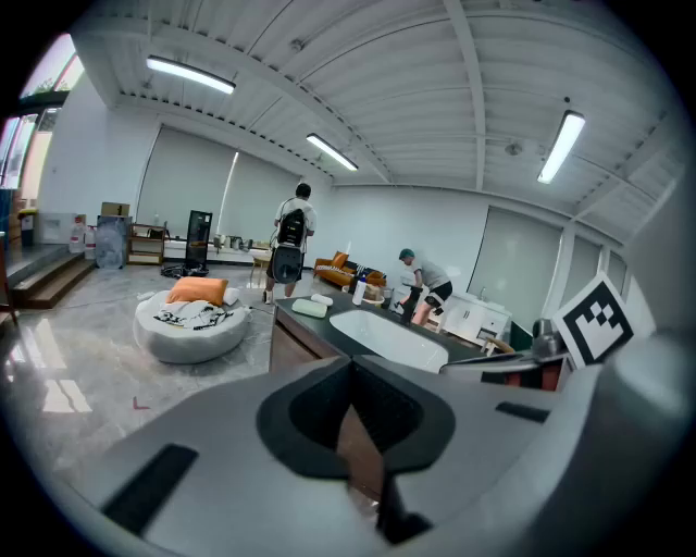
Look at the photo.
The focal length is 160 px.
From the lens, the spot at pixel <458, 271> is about 2.7 m away.
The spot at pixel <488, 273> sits 2.4 m from the camera.
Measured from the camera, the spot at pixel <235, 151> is 2.5 m away.
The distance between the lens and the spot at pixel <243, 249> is 3.2 m.
